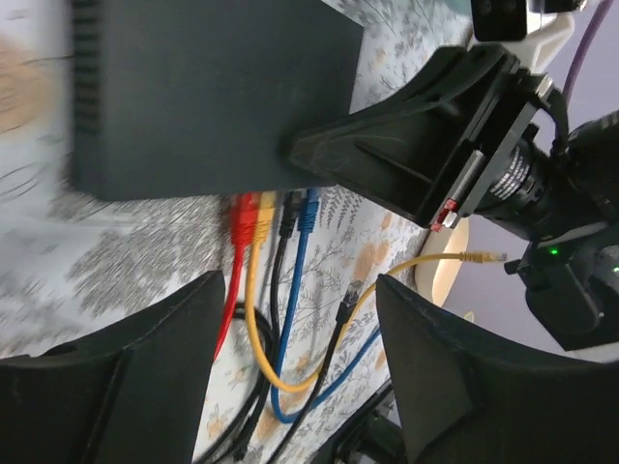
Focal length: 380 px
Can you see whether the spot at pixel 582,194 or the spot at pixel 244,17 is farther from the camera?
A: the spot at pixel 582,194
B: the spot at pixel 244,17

A

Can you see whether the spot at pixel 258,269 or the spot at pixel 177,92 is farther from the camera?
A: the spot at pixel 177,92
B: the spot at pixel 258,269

B

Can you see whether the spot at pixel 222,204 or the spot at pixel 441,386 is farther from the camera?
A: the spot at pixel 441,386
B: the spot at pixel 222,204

B

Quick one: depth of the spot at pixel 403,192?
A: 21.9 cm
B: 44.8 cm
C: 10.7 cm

A

